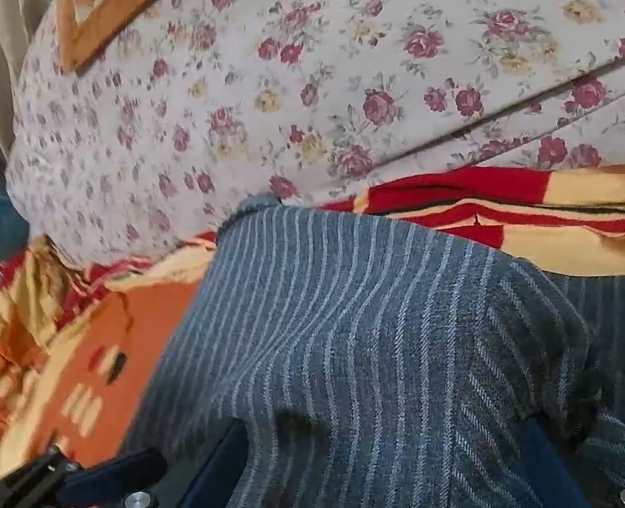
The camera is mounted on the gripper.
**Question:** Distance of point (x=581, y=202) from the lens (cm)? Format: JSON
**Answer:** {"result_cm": 19}

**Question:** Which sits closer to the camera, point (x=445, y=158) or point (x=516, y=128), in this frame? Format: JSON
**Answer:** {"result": "point (x=516, y=128)"}

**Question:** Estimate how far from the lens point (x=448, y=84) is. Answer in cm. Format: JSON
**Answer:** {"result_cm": 24}

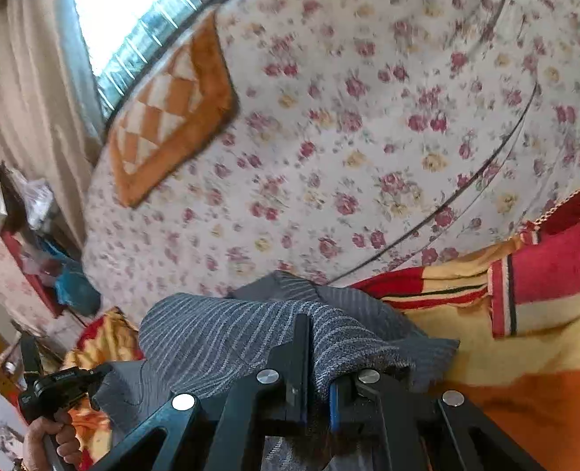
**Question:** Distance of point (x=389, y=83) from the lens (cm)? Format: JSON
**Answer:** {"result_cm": 30}

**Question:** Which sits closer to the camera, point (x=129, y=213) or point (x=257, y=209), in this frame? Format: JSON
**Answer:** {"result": "point (x=257, y=209)"}

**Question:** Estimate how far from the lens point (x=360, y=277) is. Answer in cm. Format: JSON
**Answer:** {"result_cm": 34}

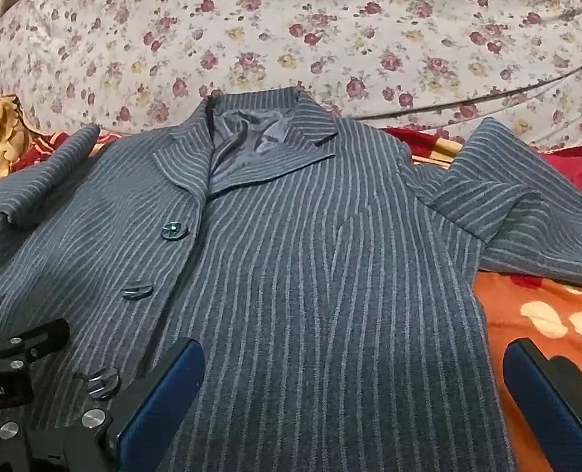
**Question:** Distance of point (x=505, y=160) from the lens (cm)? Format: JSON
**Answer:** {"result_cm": 25}

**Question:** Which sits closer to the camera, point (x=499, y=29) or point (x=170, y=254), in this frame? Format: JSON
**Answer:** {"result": "point (x=170, y=254)"}

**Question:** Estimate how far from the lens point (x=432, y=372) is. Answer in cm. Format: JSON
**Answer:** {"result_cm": 15}

